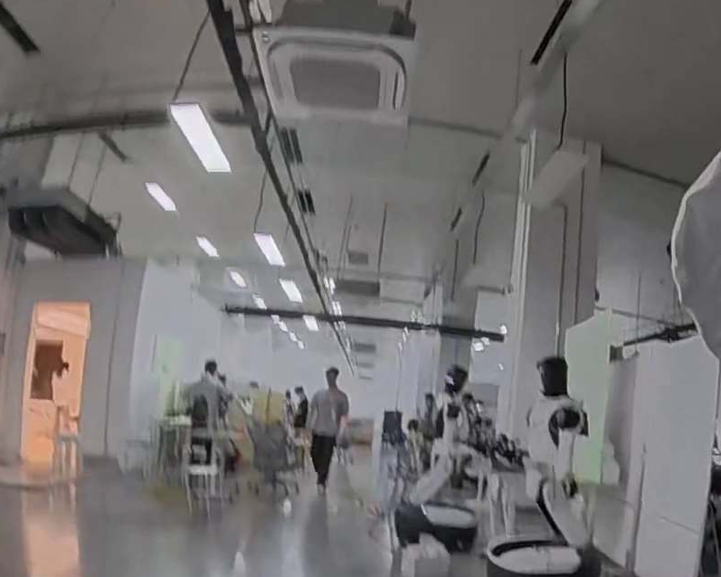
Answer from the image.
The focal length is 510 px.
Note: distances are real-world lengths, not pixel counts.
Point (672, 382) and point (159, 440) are 20.2 ft apart.
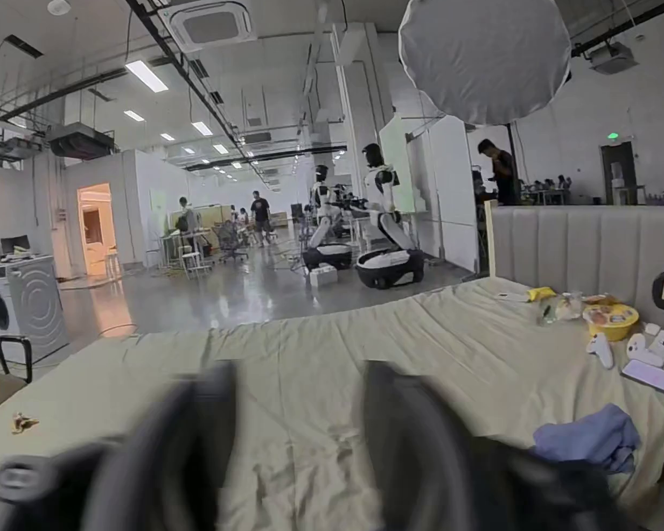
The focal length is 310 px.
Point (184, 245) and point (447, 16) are 20.1 ft apart.
